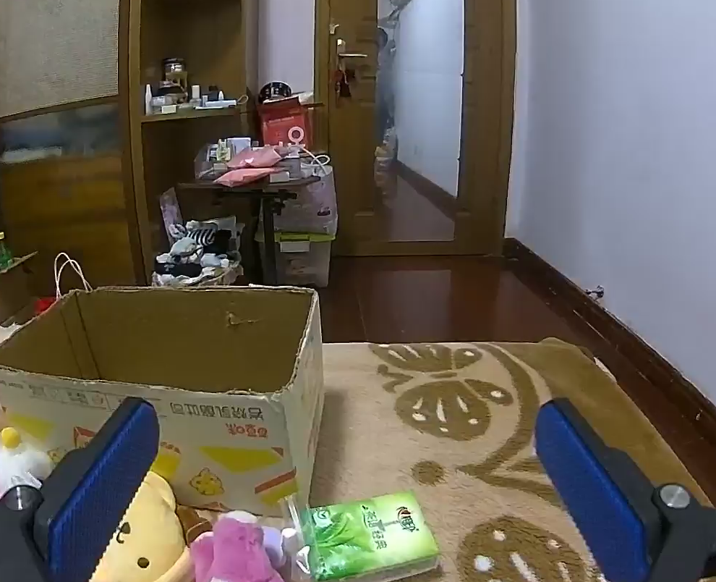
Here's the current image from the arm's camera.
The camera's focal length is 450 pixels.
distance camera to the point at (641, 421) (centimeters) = 38.1
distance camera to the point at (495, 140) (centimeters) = 195.6
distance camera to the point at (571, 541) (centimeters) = 24.8
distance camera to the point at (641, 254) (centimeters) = 119.3
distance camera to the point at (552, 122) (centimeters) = 166.9
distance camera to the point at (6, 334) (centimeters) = 48.4
